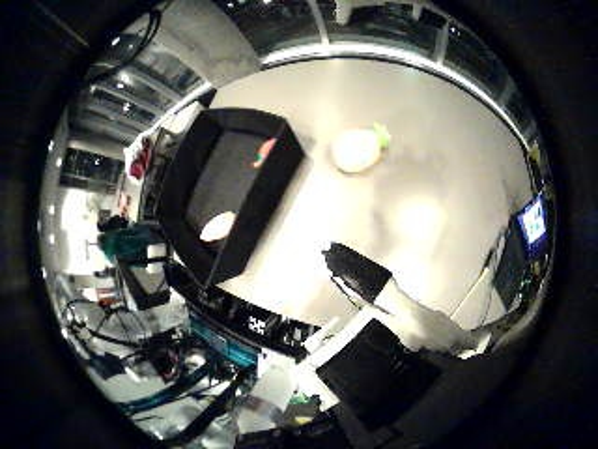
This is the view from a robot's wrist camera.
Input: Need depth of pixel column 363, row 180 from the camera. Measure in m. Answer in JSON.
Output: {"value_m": 0.309}
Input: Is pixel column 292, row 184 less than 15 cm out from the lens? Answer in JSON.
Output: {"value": false}
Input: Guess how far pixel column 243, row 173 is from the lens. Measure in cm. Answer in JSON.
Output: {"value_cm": 40.1}
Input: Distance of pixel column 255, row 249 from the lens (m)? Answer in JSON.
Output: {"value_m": 0.383}
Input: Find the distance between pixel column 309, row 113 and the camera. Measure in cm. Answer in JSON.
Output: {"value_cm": 36.1}
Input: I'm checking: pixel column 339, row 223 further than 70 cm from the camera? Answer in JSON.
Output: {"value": false}
